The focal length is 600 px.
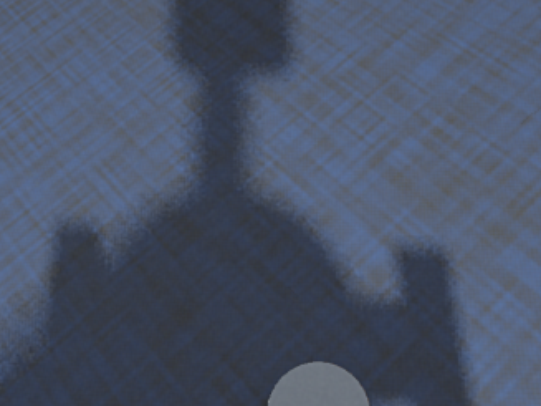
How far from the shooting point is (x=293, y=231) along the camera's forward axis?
0.533 feet

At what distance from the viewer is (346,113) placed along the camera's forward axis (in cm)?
17.8

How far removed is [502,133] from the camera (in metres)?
0.165

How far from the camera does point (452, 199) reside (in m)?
0.159

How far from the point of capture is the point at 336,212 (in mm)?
163

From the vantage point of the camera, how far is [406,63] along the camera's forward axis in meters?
0.183

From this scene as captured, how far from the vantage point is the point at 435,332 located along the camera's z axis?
0.143 meters

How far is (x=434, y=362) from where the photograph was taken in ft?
0.459

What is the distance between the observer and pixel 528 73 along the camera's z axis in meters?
0.173
